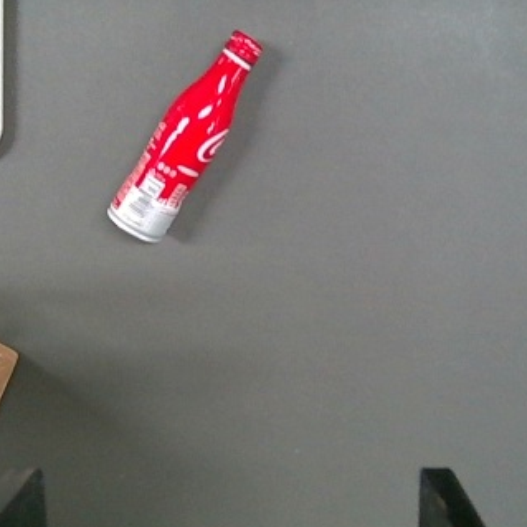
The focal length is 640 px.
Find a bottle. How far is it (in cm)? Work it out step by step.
Location: (189, 136)
Endpoints: (128, 231), (250, 38)
Size in the image = sqrt((250 - 128)^2 + (231 - 38)^2) = 228 px
Real size: about 18.5 cm
Distance from the camera = focal length * real size / size in the image = 640 * 18.5 / 228 = 51.9 cm
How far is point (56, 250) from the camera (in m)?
0.592
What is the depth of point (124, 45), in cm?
54.6
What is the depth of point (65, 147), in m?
0.570
